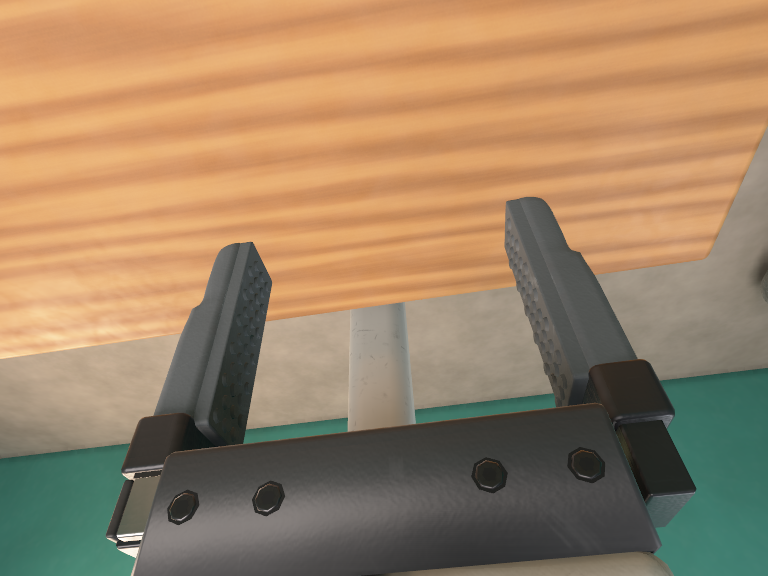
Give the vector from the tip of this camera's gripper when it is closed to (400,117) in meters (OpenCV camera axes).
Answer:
(0.016, -0.148, 0.303)

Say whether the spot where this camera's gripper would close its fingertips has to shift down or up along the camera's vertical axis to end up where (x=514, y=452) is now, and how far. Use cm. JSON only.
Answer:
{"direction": "down", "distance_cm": 3.6}

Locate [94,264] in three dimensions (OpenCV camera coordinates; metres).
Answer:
(-0.348, -0.028, 0.551)

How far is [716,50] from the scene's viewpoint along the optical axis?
0.400m

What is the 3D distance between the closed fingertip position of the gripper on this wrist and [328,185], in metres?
0.371

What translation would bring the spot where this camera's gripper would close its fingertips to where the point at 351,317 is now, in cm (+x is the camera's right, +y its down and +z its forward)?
(-5.2, 6.0, 61.3)

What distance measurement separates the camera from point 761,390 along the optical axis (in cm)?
206.0

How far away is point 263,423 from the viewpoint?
233.5 cm

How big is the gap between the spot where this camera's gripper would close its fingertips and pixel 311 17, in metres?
0.322

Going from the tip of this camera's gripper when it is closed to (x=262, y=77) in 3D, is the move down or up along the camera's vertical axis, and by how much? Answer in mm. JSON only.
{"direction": "up", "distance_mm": 172}

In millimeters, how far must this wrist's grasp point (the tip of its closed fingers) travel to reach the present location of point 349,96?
331

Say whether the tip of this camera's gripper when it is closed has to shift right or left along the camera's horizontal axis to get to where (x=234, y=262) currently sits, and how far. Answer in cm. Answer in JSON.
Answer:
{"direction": "left", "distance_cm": 3.9}

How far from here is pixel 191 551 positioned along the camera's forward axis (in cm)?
6.3

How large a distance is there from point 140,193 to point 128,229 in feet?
0.185

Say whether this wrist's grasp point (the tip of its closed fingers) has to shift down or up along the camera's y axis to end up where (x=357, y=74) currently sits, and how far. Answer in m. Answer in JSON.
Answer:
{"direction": "up", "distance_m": 0.175}

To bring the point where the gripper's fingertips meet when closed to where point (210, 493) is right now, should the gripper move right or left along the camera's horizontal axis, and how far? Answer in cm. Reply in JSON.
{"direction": "left", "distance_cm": 2.5}

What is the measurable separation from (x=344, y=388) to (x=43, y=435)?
1599 mm

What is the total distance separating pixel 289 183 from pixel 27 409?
7.896ft

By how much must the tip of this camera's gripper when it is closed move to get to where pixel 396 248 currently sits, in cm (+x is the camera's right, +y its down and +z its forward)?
(1.6, -3.5, 42.0)

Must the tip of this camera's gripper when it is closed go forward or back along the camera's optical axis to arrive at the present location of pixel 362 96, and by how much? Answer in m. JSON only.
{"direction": "forward", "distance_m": 0.288}
